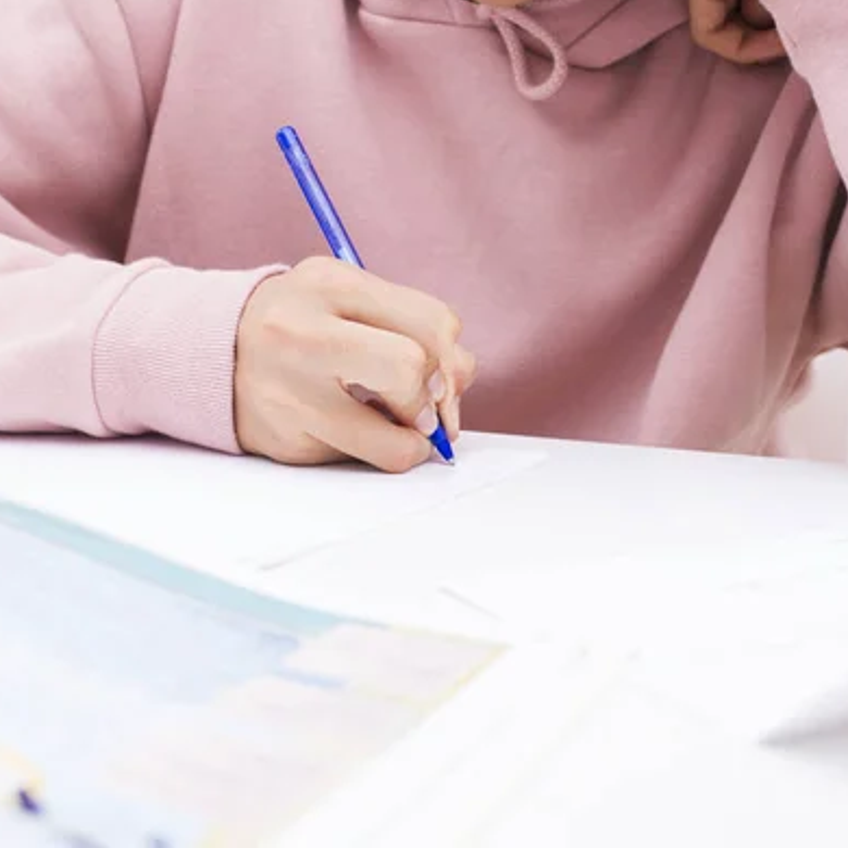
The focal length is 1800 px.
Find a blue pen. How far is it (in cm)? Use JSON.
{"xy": [338, 235], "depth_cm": 65.6}
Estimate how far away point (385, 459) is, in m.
0.573
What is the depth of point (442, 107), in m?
0.765
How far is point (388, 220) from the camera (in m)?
0.772
